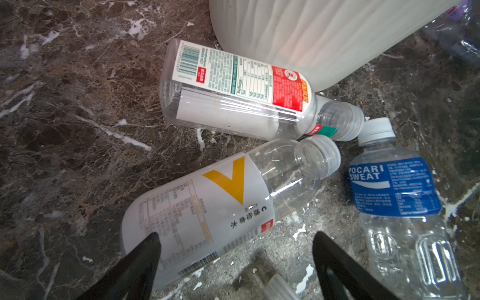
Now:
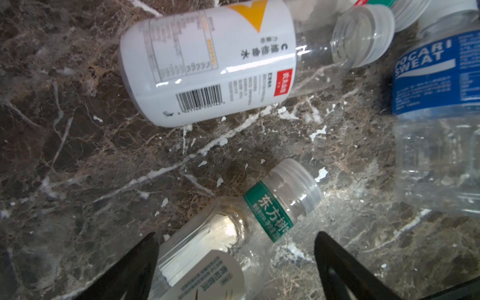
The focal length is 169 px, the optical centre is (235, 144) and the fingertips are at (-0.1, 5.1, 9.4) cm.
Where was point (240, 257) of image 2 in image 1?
out of view
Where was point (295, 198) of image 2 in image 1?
out of view
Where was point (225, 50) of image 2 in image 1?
[217, 227]
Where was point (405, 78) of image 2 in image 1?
[358, 186]
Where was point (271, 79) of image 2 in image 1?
[257, 230]
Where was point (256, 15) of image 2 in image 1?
[238, 189]
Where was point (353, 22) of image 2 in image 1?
[306, 152]
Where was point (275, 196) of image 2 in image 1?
out of view
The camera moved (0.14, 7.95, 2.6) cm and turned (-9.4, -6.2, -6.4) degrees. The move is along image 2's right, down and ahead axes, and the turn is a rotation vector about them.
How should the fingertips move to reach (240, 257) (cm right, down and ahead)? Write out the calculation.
In image 1: out of view, so can't triangulate
Depth by eye ≈ 15.9 cm
Right of the camera ≈ 0.5 cm
Down from the camera ≈ 9.9 cm
Offset = (right, down, depth) − fingertips = (0.5, 9.9, 15.9) − (-0.1, 5.1, 9.4) = (0.6, 4.8, 6.5) cm
Between the fingers? no
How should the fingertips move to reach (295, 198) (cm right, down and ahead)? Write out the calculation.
In image 1: out of view, so can't triangulate
Depth by eye ≈ 11.9 cm
Right of the camera ≈ 4.2 cm
Down from the camera ≈ 3.6 cm
Offset = (right, down, depth) − fingertips = (4.2, 3.6, 11.9) − (-0.1, 5.1, 9.4) = (4.3, -1.5, 2.5) cm
Between the fingers? no
